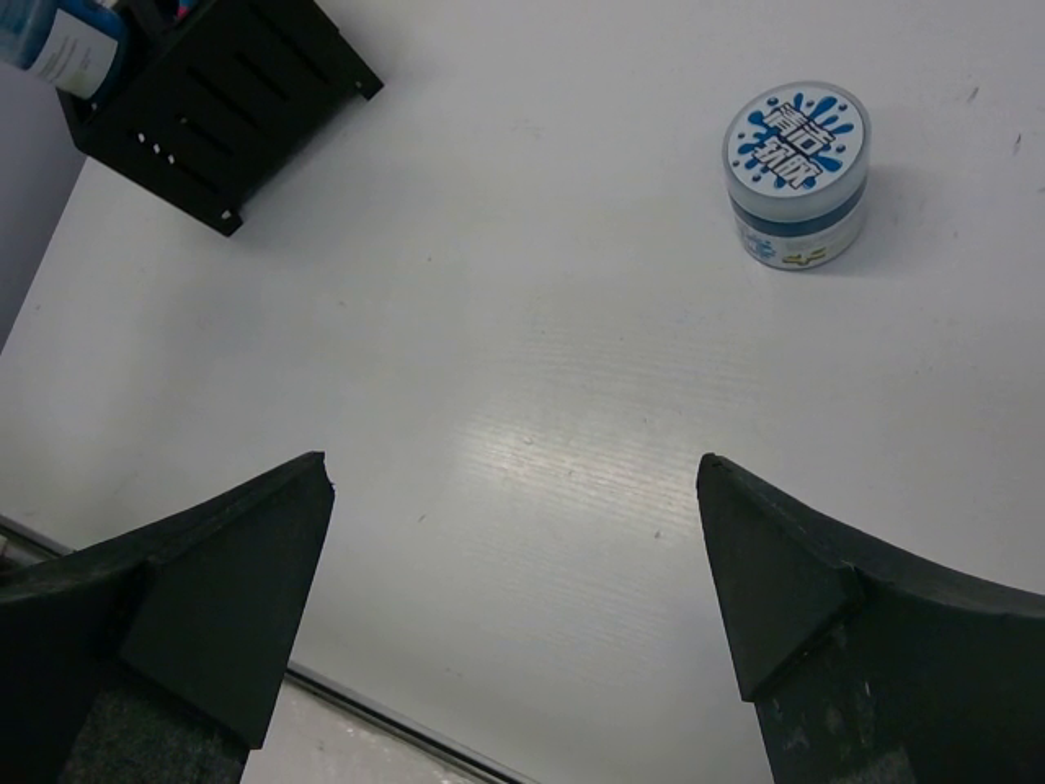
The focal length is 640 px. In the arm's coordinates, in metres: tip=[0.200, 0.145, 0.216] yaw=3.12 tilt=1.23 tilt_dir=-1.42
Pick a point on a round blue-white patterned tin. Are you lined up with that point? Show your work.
Round blue-white patterned tin: at (795, 151)
Going straight down, the gripper lands at: (697, 541)
Error right in the image ~ 0.070 m
Error up in the image ~ 0.164 m
Image right, in the arm's axes = (cos(yaw), sin(yaw)) = (cos(3.12), sin(3.12)) = (-1.000, 0.022)
Image up, in the arm's axes = (-sin(yaw), cos(yaw)) = (-0.022, -1.000)
Move = error right * image right + error up * image up = 0.070 * (-1.000, 0.022) + 0.164 * (-0.022, -1.000) = (-0.074, -0.162) m
Target = tip + move = (0.200, 0.145) + (-0.074, -0.162) = (0.126, -0.017) m
Distance to move = sqrt((-0.074)**2 + (-0.162)**2) = 0.178 m
Lined up (within 0.02 m)? 0.178 >= 0.02, so no
